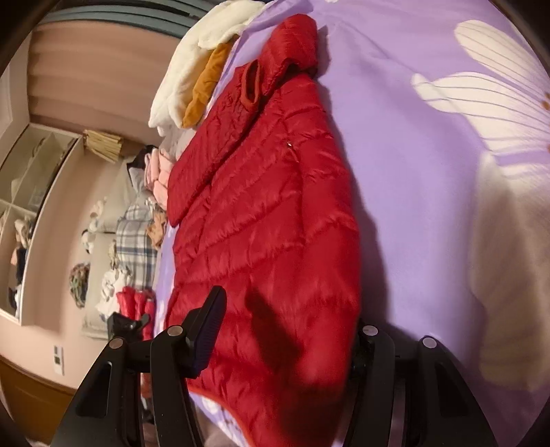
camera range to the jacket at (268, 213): 5.5 in.
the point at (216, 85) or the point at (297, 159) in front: The point at (297, 159).
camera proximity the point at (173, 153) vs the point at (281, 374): The point at (281, 374).
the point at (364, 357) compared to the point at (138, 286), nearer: The point at (364, 357).
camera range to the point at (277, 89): 7.0 in.
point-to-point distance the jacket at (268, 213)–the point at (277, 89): 5.5 in.
